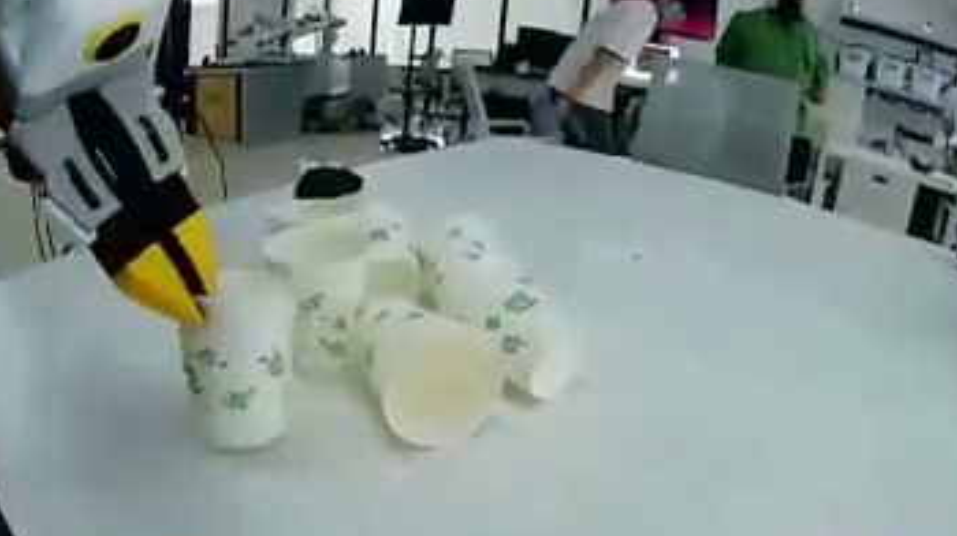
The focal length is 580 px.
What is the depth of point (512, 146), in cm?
125.3
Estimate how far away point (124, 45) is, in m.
0.177
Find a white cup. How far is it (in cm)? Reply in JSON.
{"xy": [321, 255], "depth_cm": 35.4}
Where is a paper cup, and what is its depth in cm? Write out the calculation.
Location: (436, 376)
Edges: (421, 310), (447, 441)
Size in pixels = √((447 − 421)² + (441 − 310)²) = 134 px
True size ≈ 7.5 cm
Depth = focal length × true size ÷ size in pixels = 580 × 7.5 ÷ 134 = 32.5 cm
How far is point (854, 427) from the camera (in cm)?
35.8
